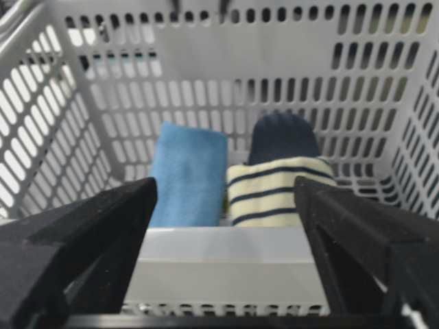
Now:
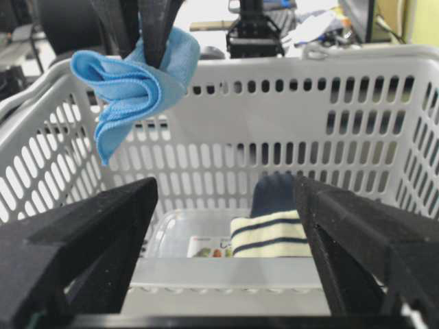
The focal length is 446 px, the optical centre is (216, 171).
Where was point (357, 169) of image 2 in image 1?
[362, 107]
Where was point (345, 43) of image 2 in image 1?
out of view
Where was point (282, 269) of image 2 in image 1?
[285, 239]
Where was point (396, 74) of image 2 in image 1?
[413, 2]
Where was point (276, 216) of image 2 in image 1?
[276, 164]
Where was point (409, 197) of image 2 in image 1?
[418, 138]
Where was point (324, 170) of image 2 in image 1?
[328, 108]
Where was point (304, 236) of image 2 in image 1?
hidden
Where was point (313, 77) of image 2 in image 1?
[320, 4]
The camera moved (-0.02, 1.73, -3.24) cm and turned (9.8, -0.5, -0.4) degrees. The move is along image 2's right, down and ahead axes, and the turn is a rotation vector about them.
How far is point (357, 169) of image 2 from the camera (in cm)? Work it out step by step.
Match in image 1: (362, 107)
Lens distortion: small
Without the rotation = (362, 107) rotated by (-9.8, 0.5, 0.4) degrees = (365, 185)
Shift in y = 185 - 169 = 16 px
Pixels from centre = 185 - 171 = 14 px
Depth = (focal length * move down - pixels from centre * move ahead) / shift = (446 * 1.73 - 14 * (-3.24)) / 16 = (771.58 - (-45.36)) / 16 = 816.94 / 16 = 51.1 cm
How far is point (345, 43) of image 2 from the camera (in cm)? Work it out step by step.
Match in image 1: out of view, so can't triangulate
Estimated depth: about 112.5 cm
